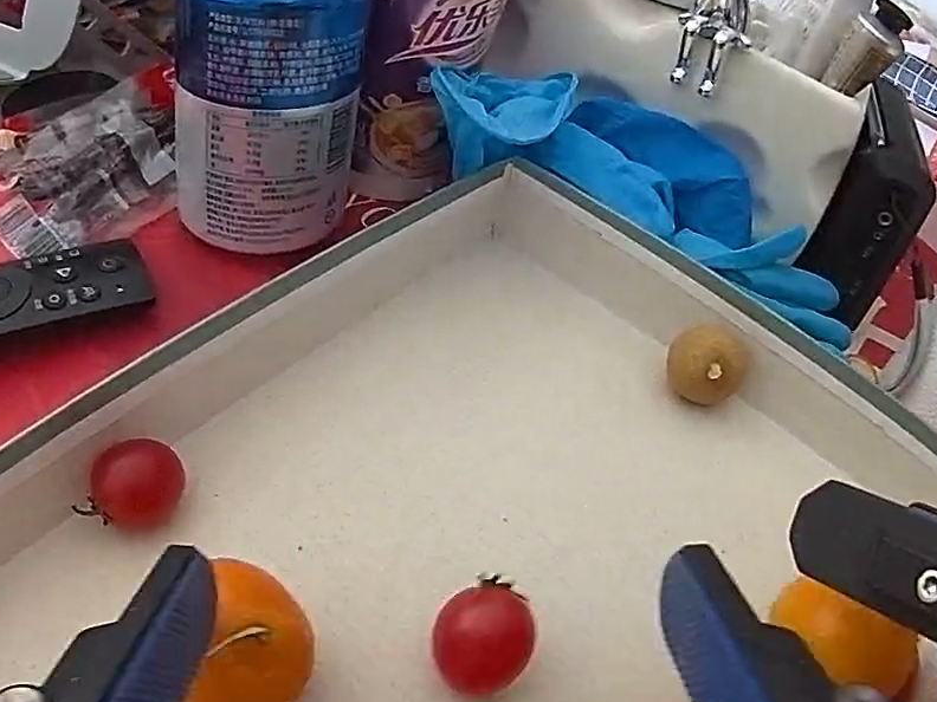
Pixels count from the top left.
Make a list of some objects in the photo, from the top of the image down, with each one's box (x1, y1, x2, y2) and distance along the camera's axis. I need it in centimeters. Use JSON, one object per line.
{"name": "dried physalis fruit", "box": [666, 323, 750, 407], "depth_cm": 21.7}
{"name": "red cherry tomato", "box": [76, 438, 186, 529], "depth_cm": 15.7}
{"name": "red cherry tomato", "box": [432, 577, 536, 696], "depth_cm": 14.0}

